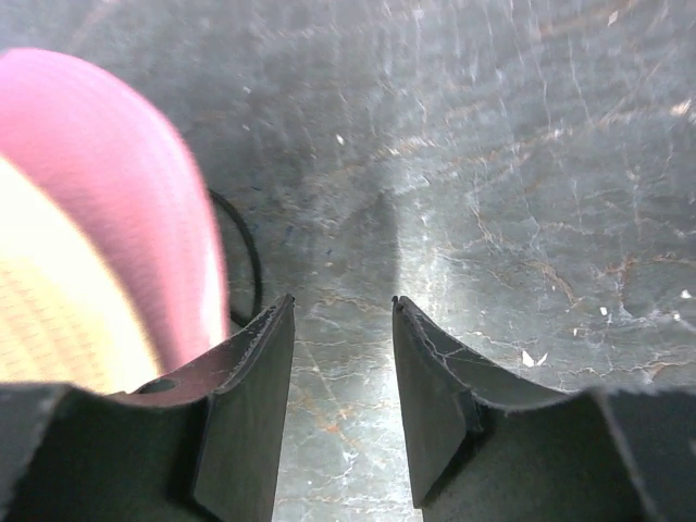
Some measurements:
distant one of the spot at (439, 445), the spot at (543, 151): spot at (543, 151)
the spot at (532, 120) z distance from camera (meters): 0.202
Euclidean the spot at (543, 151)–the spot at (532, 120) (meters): 0.016
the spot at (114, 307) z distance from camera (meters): 0.144
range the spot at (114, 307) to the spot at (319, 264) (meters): 0.136
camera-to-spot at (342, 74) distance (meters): 0.246
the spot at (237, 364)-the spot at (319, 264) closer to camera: spot at (237, 364)
